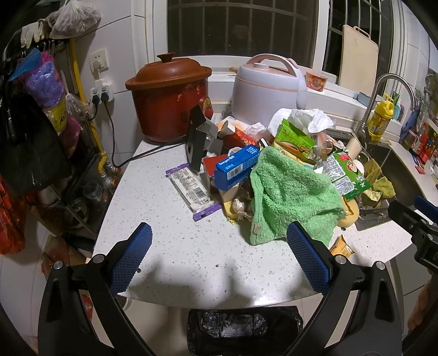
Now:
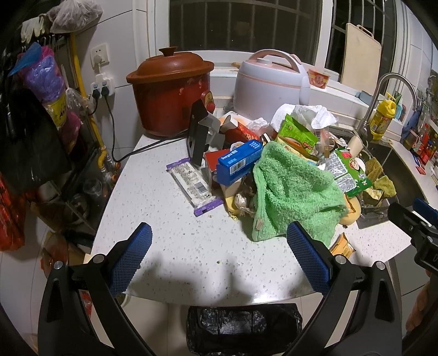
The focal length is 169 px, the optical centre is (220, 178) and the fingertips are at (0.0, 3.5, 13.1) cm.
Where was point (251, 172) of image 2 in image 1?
[248, 177]
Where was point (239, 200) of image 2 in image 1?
[237, 204]
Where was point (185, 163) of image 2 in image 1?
[184, 169]
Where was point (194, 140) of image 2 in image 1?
[193, 146]
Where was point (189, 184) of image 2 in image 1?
[188, 189]
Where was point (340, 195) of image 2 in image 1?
[337, 198]
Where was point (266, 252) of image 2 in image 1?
[264, 255]
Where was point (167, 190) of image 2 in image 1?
[167, 195]
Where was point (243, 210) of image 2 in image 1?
[241, 215]
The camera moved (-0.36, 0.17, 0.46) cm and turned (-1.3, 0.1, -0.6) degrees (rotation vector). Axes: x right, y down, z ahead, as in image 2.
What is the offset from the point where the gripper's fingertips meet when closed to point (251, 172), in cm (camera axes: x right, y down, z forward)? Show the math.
In image 1: (248, 177)
Lens distortion: small
With the camera's turn undone = (248, 177) rotated by (1.3, -0.1, 0.6) degrees = (248, 173)
Disparity in x = 248 - 251 = -3 px, too small to triangulate
Depth ~ 26.5 cm
Right of the camera = (x - centre x) * depth / focal length = (251 - 220) * 26.5 / 169 = 4.9 cm
Down from the camera = (y - centre y) * depth / focal length = (172 - 178) * 26.5 / 169 = -0.9 cm
Offset = (right, down, depth) - fingertips = (4.9, -0.9, 26.5) - (0.0, 3.5, 13.1) = (4.9, -4.4, 13.4) cm
Would the fingertips close on that exact spot? no
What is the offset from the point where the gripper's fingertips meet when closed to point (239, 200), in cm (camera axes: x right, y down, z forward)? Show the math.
In image 1: (237, 204)
Lens distortion: small
With the camera's turn undone = (237, 204) rotated by (1.3, -0.1, 0.6) degrees = (236, 200)
Disparity in x = 236 - 239 = -3 px, too small to triangulate
Depth ~ 25.0 cm
Right of the camera = (x - centre x) * depth / focal length = (239 - 220) * 25.0 / 169 = 2.8 cm
Down from the camera = (y - centre y) * depth / focal length = (200 - 178) * 25.0 / 169 = 3.3 cm
Offset = (right, down, depth) - fingertips = (2.8, 3.3, 25.0) - (0.0, 3.5, 13.1) = (2.8, -0.2, 11.9) cm
Would the fingertips close on that exact spot? no
